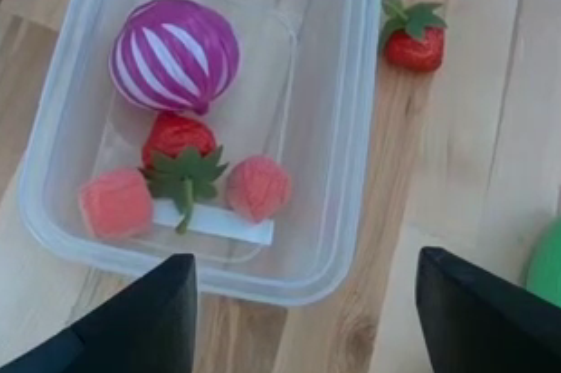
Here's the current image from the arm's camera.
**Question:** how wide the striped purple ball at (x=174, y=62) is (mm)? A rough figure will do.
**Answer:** 48 millimetres, roughly.

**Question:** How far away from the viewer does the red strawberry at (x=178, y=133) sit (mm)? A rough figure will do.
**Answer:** The red strawberry at (x=178, y=133) sits about 238 millimetres away.

